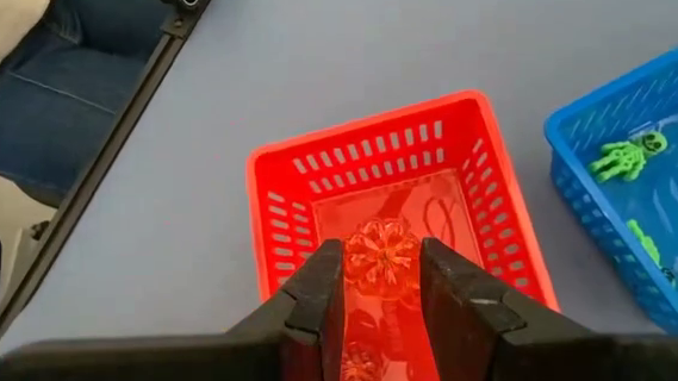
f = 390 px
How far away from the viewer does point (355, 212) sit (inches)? 8.8 in
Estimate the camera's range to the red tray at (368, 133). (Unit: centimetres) 18.0 cm
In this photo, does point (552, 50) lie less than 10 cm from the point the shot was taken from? no
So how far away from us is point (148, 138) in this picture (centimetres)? 27.8 cm
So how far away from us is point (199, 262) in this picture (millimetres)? 241 mm
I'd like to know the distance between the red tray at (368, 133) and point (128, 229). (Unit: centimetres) 18.4 cm
